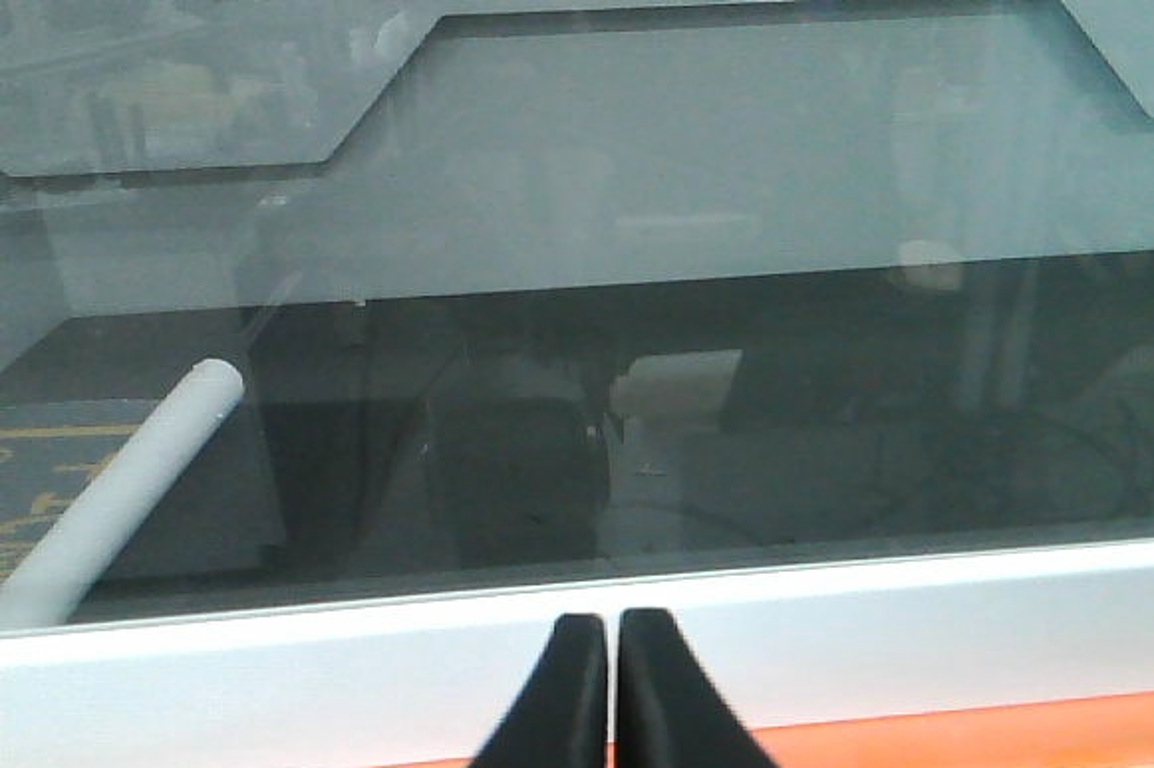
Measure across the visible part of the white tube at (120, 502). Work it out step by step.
Real size ≈ 3.4 cm
Edges: (93, 478), (142, 521)
Size in the image = √((142 − 93)² + (521 − 478)²) = 65 px
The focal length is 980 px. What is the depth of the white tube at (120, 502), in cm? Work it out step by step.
Distance = focal length × real size / size in the image = 980 × 3.4 / 65 = 51.3 cm
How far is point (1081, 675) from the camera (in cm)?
21.7
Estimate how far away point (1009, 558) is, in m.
0.21
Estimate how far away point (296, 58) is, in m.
0.81
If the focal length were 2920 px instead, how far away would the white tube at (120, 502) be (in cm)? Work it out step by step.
Distance = focal length × real size / size in the image = 2920 × 3.4 / 65 = 152.7 cm
